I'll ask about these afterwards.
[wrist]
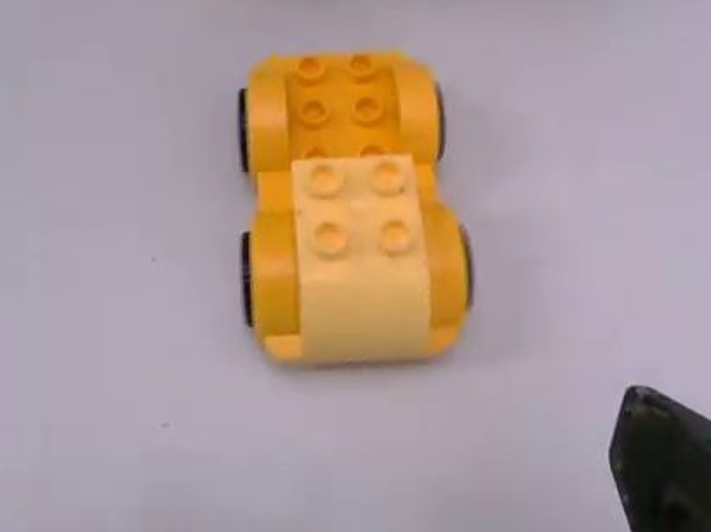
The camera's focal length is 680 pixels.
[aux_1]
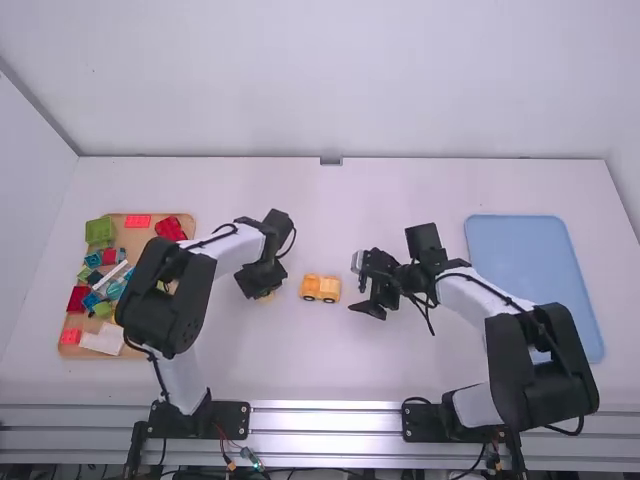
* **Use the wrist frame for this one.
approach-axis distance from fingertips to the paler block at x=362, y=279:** 3 inches
